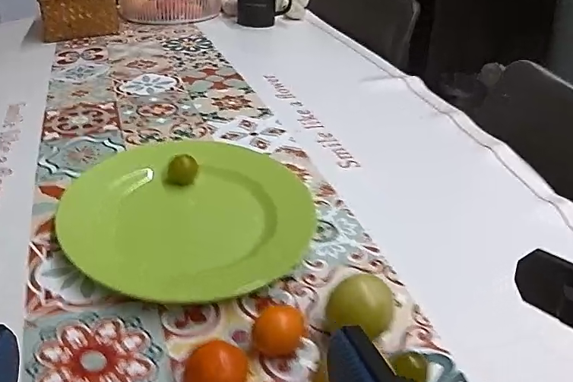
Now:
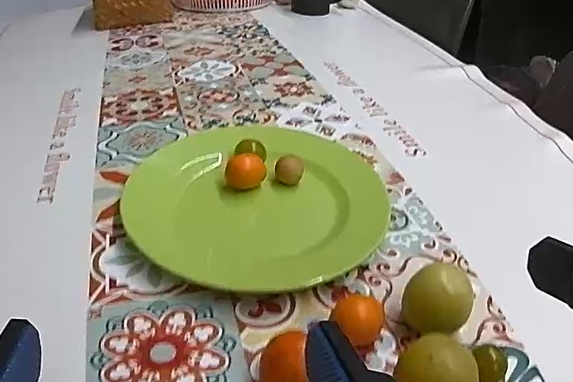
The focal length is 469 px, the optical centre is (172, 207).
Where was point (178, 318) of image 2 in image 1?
[108, 328]
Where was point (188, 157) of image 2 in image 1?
[122, 172]
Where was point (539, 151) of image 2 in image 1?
[478, 161]
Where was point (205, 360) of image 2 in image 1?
[133, 368]
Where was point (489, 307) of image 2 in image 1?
[415, 315]
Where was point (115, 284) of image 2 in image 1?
[50, 296]
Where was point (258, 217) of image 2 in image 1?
[188, 230]
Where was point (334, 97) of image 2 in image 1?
[271, 110]
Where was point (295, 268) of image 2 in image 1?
[222, 279]
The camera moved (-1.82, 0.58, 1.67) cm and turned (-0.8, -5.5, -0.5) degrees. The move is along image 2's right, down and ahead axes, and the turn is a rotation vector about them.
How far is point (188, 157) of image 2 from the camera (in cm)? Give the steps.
In image 1: (122, 172)
Lens distortion: small
Corrected for the turn = (122, 172) rotated by (0.8, 5.5, 0.5) degrees = (168, 165)
Parallax in x = 168 - 188 = -20 px
Pixels from centre = 168 - 172 = -4 px
Depth = (focal length * move right - pixels from centre * move ahead) / parallax = (469 * (-1.82) - (-4) * 1.67) / (-20) = (-853.58 - (-6.68)) / (-20) = -846.9 / (-20) = 42.3 cm
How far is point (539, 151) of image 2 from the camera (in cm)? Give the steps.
In image 1: (478, 161)
Lens distortion: too large to triangulate
Estimated depth: about 42.4 cm
